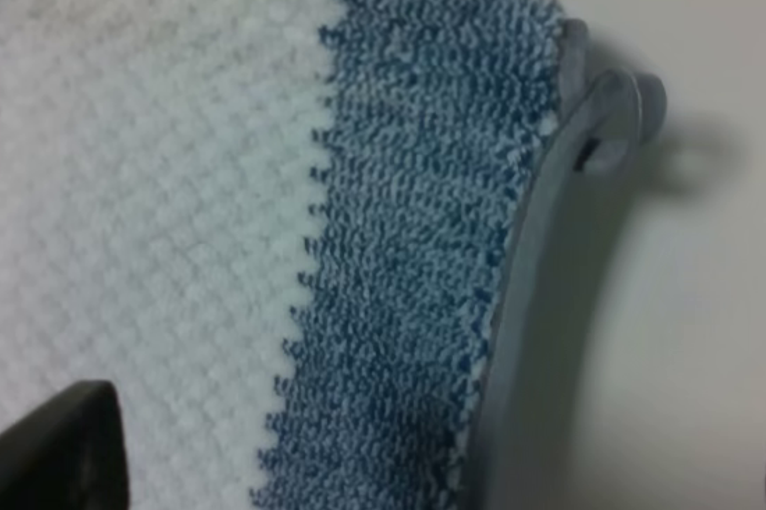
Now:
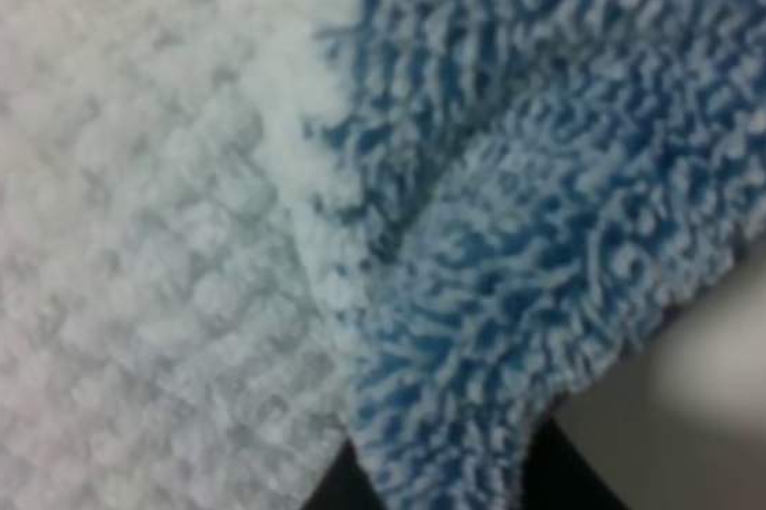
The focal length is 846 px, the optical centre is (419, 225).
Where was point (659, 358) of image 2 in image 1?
[581, 306]
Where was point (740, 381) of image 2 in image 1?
[625, 322]
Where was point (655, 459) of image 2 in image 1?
[577, 366]
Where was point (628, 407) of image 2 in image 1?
[563, 333]
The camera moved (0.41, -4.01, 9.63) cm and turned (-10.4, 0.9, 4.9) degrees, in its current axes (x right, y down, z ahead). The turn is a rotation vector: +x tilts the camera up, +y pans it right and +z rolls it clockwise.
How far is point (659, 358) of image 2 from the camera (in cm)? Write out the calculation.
Match in image 1: (581, 306)
Lens distortion: small
Without the rotation = (581, 306) rotated by (10.4, -0.9, -4.9) degrees = (567, 139)
Parallax in y = 139 - 358 = -219 px
Pixels from centre = 139 - 225 = -86 px
Depth = (focal length * move down - pixels from centre * move ahead) / parallax = (846 * (-4.01) - (-86) * 9.63) / (-219) = (-3392.46 - (-828.18)) / (-219) = -2564.28 / (-219) = 11.7 cm
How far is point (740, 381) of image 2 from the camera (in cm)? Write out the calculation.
Match in image 1: (625, 322)
Lens distortion: small
Without the rotation = (625, 322) rotated by (10.4, -0.9, -4.9) degrees = (611, 151)
Parallax in y = 151 - 381 = -230 px
Pixels from centre = 151 - 225 = -74 px
Depth = (focal length * move down - pixels from centre * move ahead) / parallax = (846 * (-4.01) - (-74) * 9.63) / (-230) = (-3392.46 - (-712.62)) / (-230) = -2679.84 / (-230) = 11.7 cm
